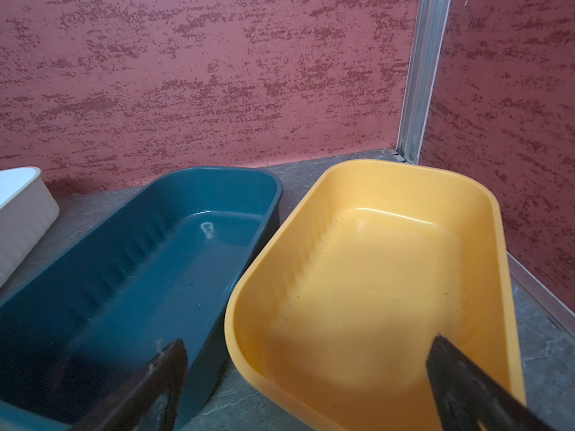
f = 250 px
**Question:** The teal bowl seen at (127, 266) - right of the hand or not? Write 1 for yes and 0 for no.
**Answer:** 0

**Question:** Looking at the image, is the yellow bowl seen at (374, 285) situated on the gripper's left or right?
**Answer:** Right.

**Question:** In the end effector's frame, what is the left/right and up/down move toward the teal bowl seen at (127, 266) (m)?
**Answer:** Left 0.183 m, then down 0.077 m.

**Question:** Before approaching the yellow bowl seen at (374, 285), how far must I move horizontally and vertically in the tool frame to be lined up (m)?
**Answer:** Right 0.069 m, then down 0.075 m.

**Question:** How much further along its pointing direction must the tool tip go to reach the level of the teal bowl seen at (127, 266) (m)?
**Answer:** 0.149 m.

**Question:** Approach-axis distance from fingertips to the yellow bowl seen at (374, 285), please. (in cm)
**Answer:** 11.8 cm.

